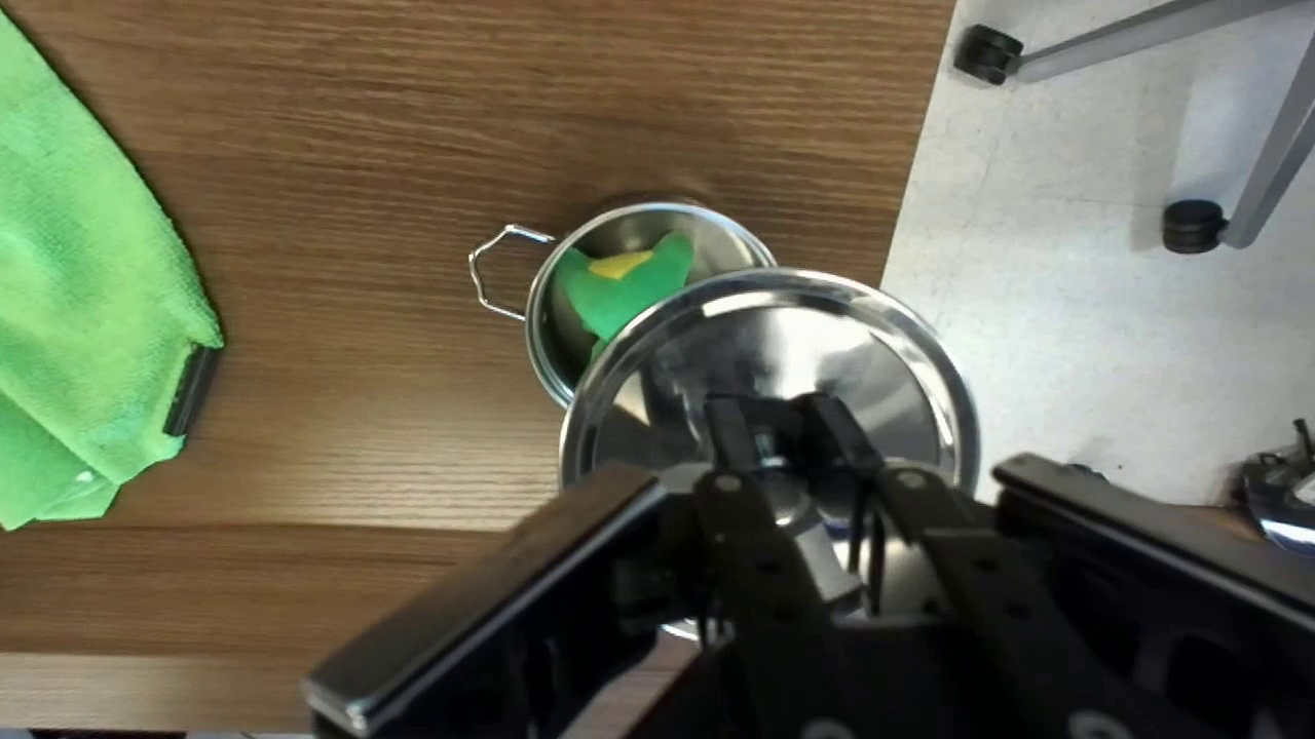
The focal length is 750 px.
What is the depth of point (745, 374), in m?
0.180
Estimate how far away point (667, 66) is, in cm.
26.5
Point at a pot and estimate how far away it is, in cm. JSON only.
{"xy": [628, 227], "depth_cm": 29.0}
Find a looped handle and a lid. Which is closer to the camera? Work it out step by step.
Looped handle: at (514, 229), depth ≈ 29.3 cm
Lid: at (774, 332), depth ≈ 17.7 cm
Depths: 17.7 < 29.3
Closer: lid
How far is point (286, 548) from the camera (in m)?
0.380
